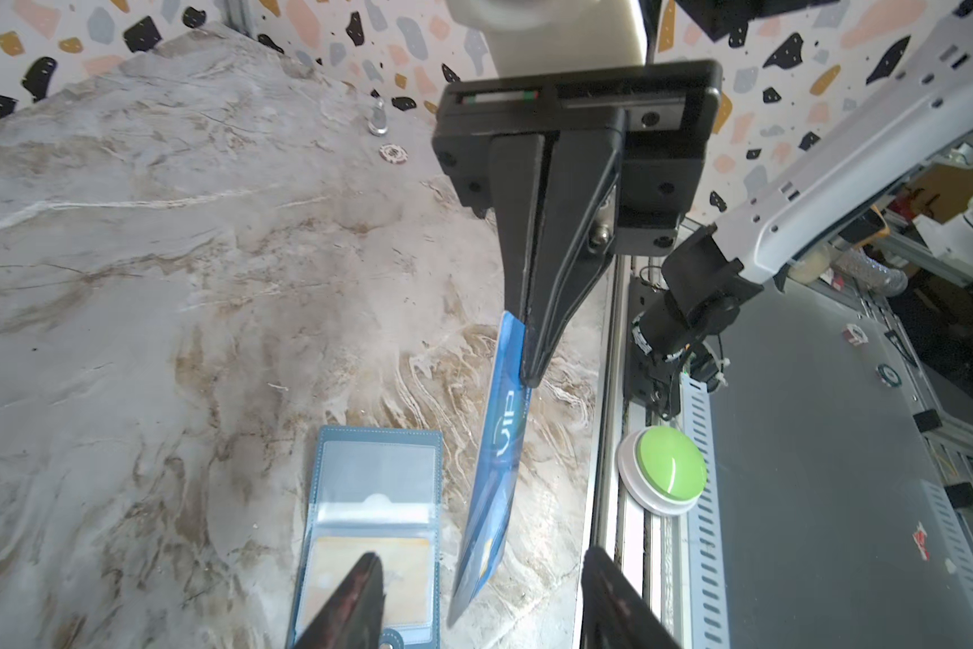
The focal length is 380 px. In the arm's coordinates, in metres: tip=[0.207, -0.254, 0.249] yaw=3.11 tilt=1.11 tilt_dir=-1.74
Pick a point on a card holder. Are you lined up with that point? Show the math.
Card holder: pixel (378, 469)
Spot straight below the gripper: (460, 582)
Offset right in the image ≈ -0.031 m
Offset up in the image ≈ 0.096 m
Image right, in the arm's axes = (cos(yaw), sin(yaw)) = (cos(3.11), sin(3.11)) = (-1.000, 0.032)
Image up, in the arm's axes = (-sin(yaw), cos(yaw)) = (-0.032, -1.000)
Move = offset right · image right + offset up · image up = -0.031 · (-1.000, 0.032) + 0.096 · (-0.032, -1.000) = (0.028, -0.097) m
Target = tip + move = (0.207, -0.254) + (0.028, -0.097) = (0.235, -0.351) m
Distance to move = √(0.028² + (-0.097)²) = 0.101 m
Lined up (within 0.02 m)? 0.101 ≥ 0.02, so no
